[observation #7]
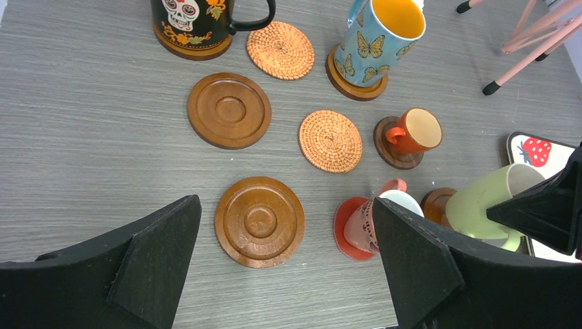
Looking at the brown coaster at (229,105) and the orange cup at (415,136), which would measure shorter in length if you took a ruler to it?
the orange cup
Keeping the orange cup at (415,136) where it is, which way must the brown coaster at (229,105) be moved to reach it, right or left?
right
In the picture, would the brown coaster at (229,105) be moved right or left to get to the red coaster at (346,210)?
right
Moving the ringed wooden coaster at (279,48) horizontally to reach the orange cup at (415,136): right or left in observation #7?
right
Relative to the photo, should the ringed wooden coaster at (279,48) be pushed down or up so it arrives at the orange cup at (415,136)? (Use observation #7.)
down
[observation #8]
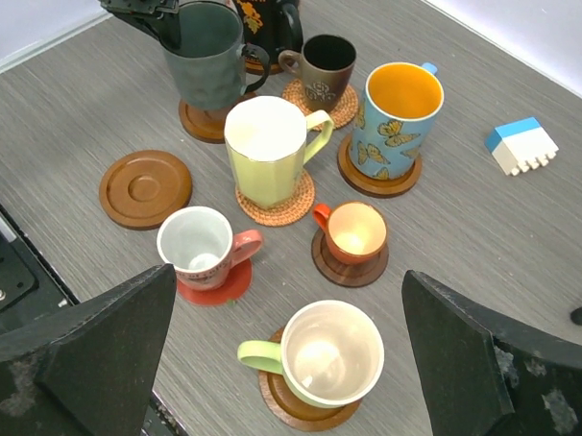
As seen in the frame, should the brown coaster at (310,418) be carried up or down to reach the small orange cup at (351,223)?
up
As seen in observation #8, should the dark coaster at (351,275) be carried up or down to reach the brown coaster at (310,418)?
down
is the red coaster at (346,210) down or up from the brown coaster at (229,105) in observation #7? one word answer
down
